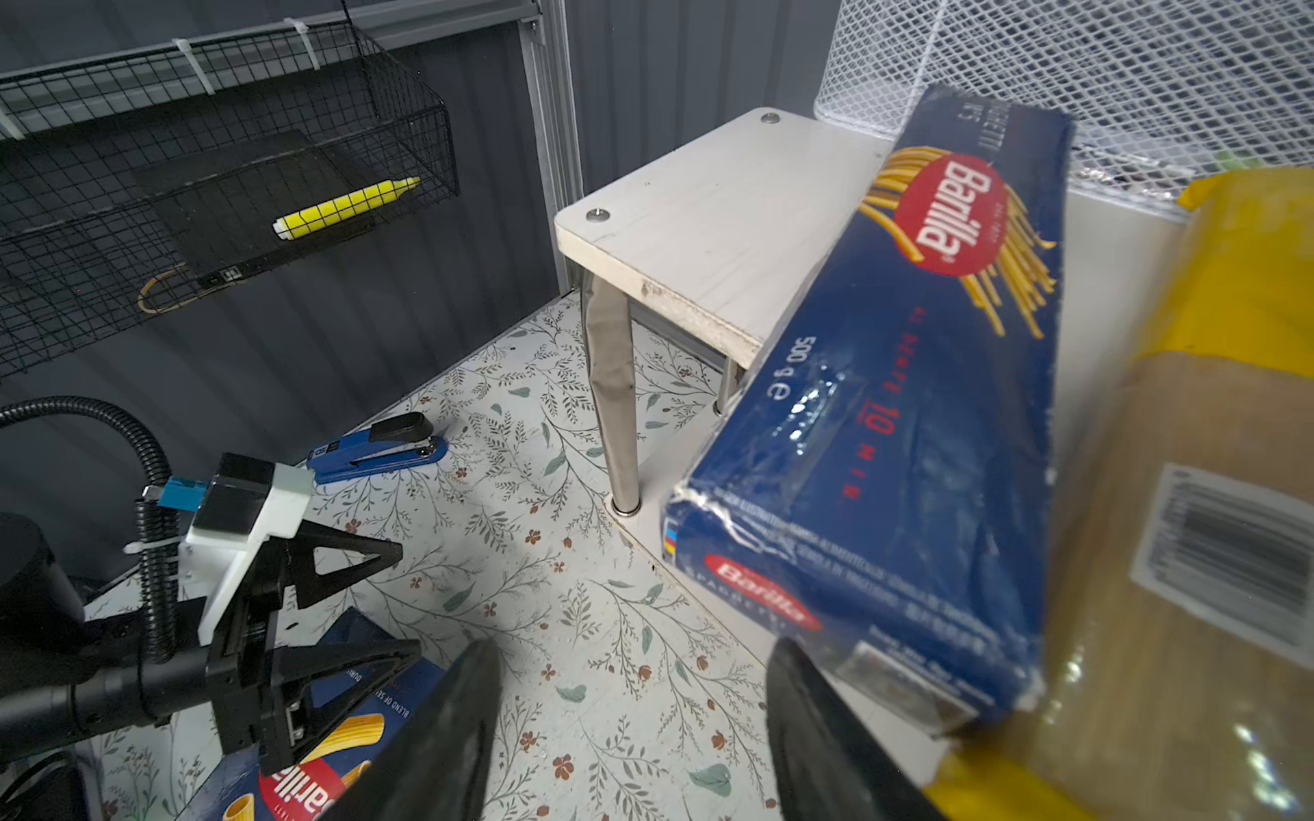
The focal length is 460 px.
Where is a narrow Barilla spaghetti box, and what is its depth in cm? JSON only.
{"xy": [859, 505], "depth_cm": 9.3}
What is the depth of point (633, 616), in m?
0.449
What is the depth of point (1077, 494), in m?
0.119
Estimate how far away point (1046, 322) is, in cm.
12.8
